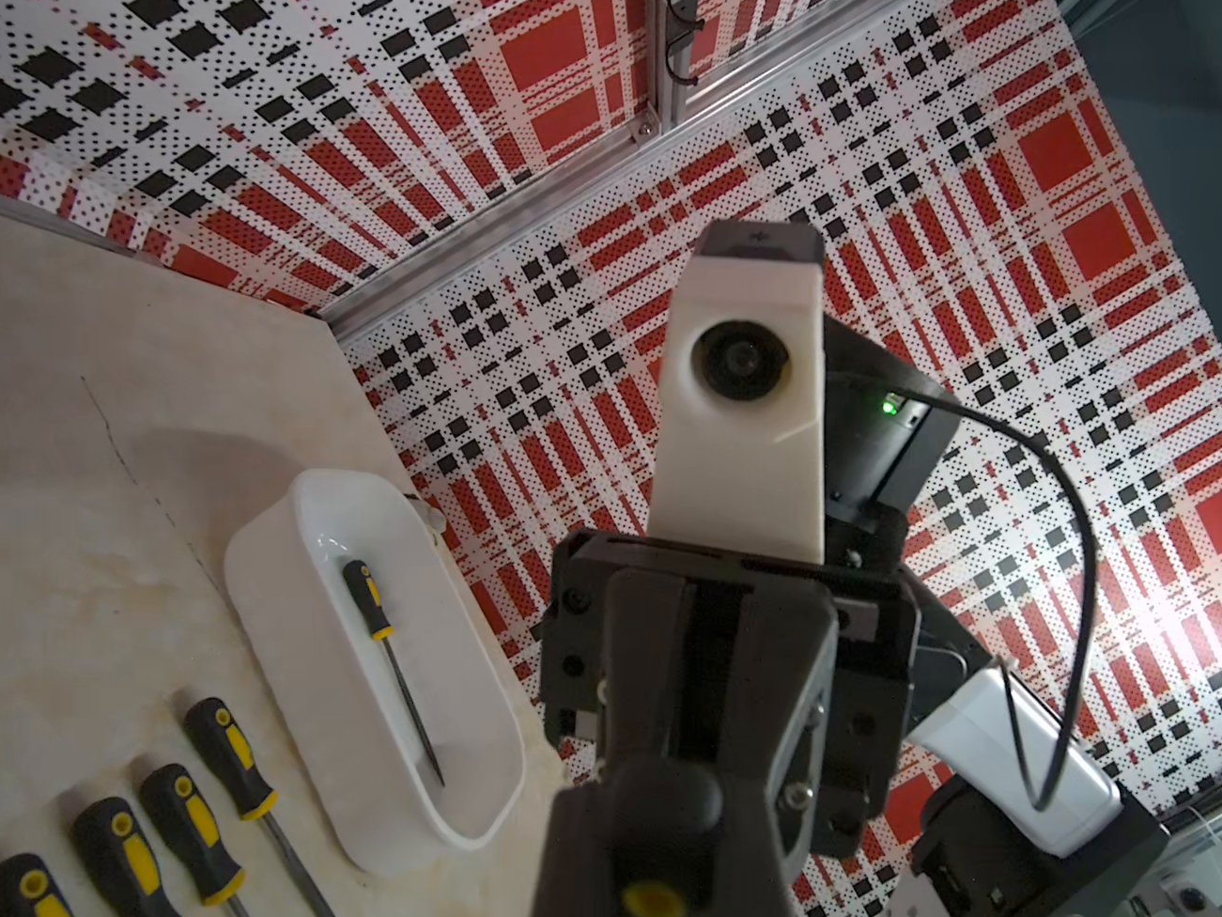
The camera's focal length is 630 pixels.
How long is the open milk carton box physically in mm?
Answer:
This photo doesn't show any open milk carton box.
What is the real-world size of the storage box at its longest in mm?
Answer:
Approximately 226 millimetres.
